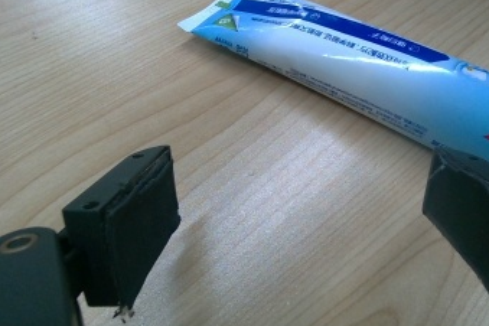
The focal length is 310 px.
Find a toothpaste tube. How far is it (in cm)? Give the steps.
Position in the image: (434, 97)
Edge pixels: (379, 119), (412, 41)
Size in pixels = √((412 − 379)² + (119 − 41)²) = 85 px
True size ≈ 3.5 cm
Depth = focal length × true size ÷ size in pixels = 310 × 3.5 ÷ 85 = 12.8 cm
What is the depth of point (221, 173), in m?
0.13
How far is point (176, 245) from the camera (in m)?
0.12
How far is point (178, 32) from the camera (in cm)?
17.1
